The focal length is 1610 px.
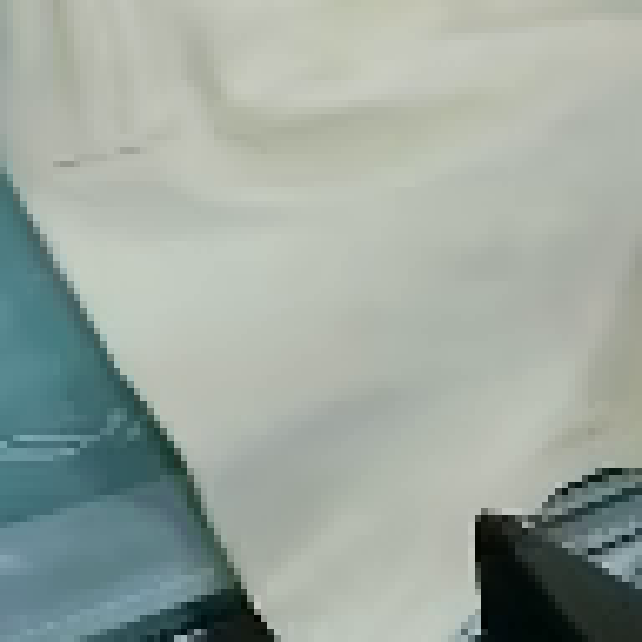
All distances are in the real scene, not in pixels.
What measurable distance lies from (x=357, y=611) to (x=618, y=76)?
5.37 inches

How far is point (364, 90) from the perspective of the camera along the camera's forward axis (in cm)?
25.3

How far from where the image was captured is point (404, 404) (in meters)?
0.327

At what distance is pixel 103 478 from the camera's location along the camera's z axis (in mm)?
285

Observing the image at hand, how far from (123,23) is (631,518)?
0.269 meters

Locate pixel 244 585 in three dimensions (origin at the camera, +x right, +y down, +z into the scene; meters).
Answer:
(-0.016, 0.055, 0.331)

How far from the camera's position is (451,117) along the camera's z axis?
27.1 cm

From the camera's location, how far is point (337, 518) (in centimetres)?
33.6

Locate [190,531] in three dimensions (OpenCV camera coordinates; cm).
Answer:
(-2.6, 4.2, 31.7)

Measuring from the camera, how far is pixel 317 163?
0.258 m

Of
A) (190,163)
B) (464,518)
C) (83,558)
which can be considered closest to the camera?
(190,163)

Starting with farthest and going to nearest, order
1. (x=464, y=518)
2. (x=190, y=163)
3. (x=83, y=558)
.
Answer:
(x=464, y=518), (x=83, y=558), (x=190, y=163)

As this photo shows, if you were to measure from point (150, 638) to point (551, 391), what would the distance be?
105 millimetres

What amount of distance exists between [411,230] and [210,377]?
0.147ft

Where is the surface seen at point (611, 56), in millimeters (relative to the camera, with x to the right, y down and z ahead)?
(51, -47, 289)

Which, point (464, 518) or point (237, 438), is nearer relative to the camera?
point (237, 438)

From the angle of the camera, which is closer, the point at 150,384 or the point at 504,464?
the point at 150,384

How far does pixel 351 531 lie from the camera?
13.51 inches

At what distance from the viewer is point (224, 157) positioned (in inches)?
9.54

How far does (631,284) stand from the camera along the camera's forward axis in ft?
1.165

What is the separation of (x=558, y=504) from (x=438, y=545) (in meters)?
0.060

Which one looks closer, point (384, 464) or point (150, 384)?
point (150, 384)

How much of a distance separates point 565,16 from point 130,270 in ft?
0.282
